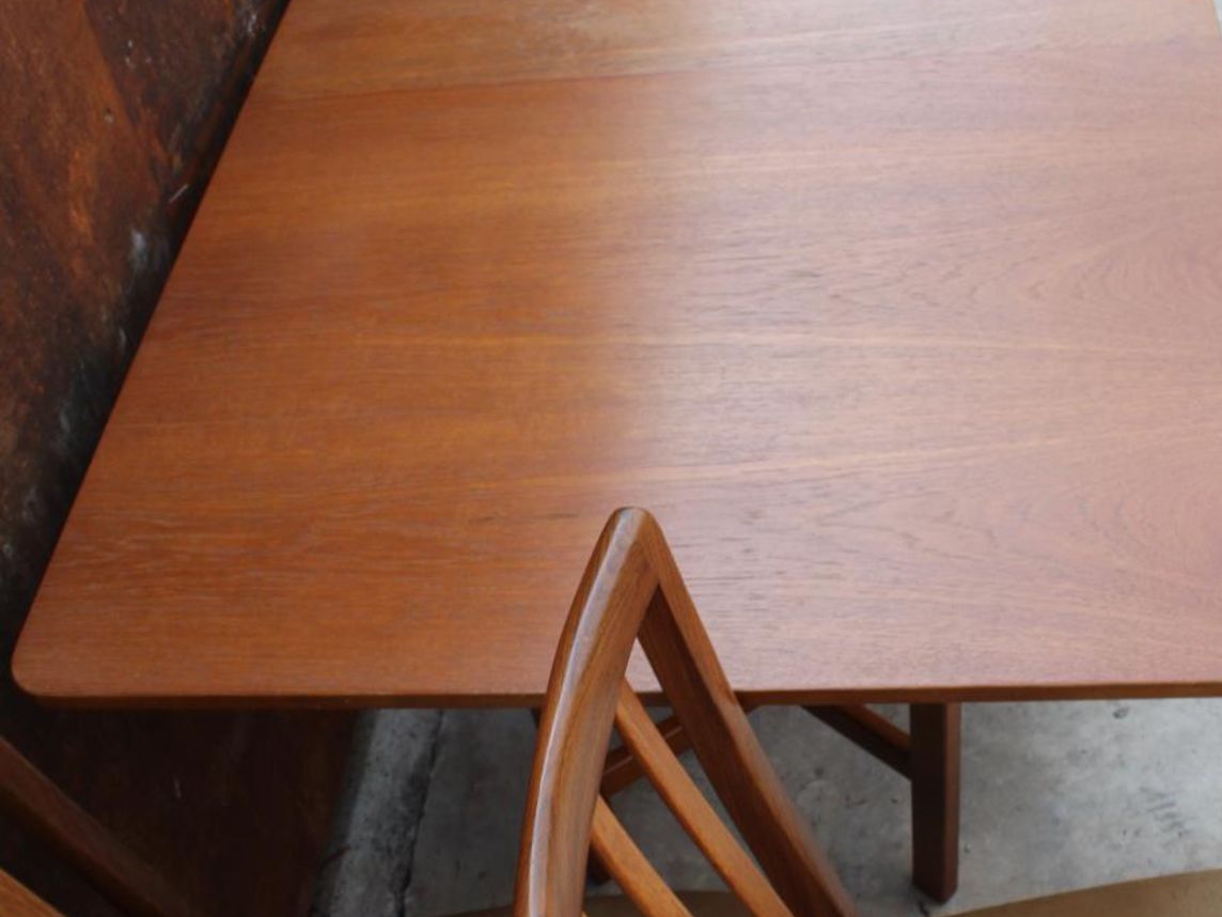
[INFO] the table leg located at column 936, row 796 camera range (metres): 2.31
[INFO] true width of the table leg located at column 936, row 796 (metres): 0.05
